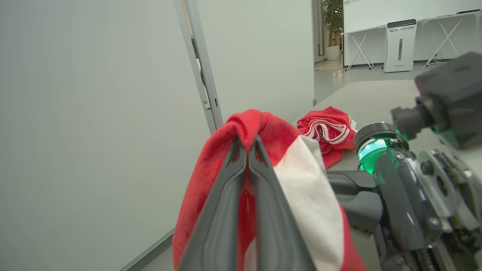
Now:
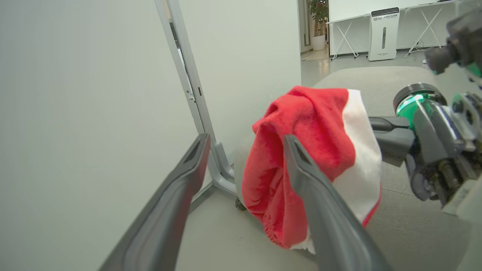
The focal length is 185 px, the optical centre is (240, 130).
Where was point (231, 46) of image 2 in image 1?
[247, 59]
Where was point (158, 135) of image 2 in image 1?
[175, 142]
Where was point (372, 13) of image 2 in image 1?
[388, 25]
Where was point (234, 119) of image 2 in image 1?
hidden
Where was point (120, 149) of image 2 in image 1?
[141, 154]
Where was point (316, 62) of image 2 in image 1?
[330, 72]
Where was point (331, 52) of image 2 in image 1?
[345, 63]
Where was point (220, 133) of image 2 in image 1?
hidden
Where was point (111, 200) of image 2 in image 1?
[130, 202]
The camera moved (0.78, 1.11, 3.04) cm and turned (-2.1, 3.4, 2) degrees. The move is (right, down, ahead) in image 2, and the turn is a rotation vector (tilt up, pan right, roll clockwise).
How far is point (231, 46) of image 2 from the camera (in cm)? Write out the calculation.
In image 1: (247, 59)
Lens distortion: small
Without the rotation = (247, 59) rotated by (2.1, -3.4, -2) degrees = (233, 51)
Shift in y = 51 - 46 = 5 px, too small to triangulate
Estimated depth ~ 84.2 cm
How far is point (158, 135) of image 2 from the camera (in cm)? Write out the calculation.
In image 1: (175, 142)
Lens distortion: small
Without the rotation = (175, 142) rotated by (2.1, -3.4, -2) degrees = (163, 138)
Shift in x = 163 - 158 = 5 px, too small to triangulate
Estimated depth ~ 63.7 cm
